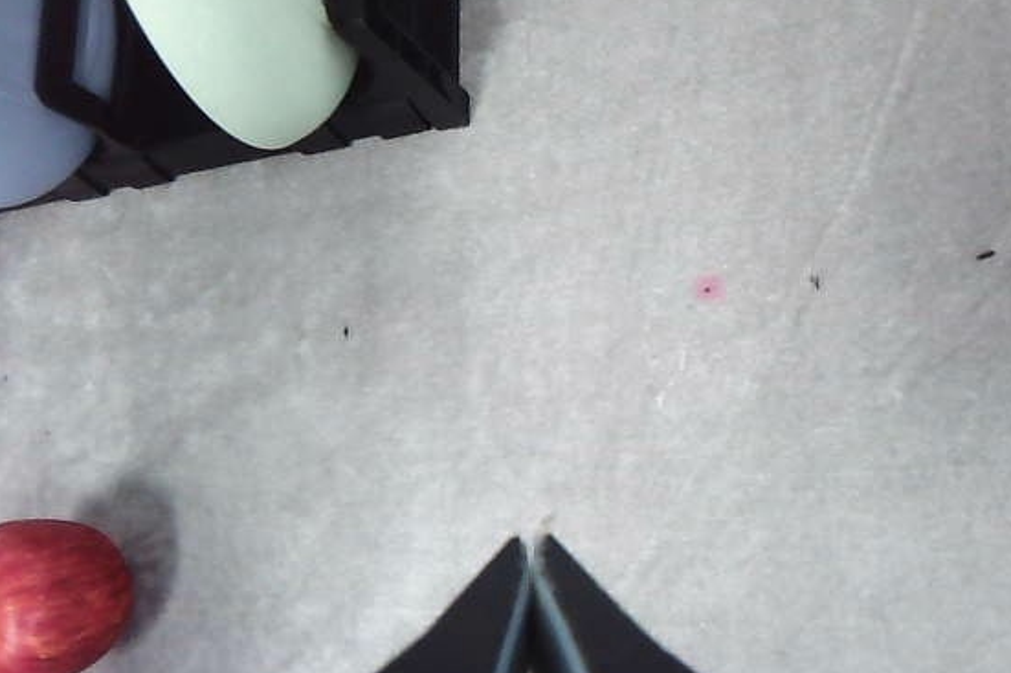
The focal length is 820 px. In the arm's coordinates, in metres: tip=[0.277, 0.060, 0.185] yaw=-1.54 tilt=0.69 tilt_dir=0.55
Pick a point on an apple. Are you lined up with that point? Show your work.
Apple: pixel (37, 591)
Spot straight below the gripper: (718, 572)
Offset right in the picture ~ -0.266 m
Offset up in the picture ~ -0.012 m
Picture right, in the arm's axes = (cos(yaw), sin(yaw)) = (cos(-1.54), sin(-1.54)) = (0.031, -1.000)
Picture up, in the arm's axes = (-sin(yaw), cos(yaw)) = (1.000, 0.031)
Move = offset right * picture right + offset up * picture up = -0.266 * (0.031, -1.000) + (-0.012) * (1.000, 0.031) = (-0.020, 0.266) m
New position = tip + move = (0.277, 0.060) + (-0.020, 0.266) = (0.257, 0.326) m
Distance to move = sqrt((-0.020)**2 + 0.266**2) = 0.267 m
Lined up (within 0.02 m)? 0.267 >= 0.02, so no
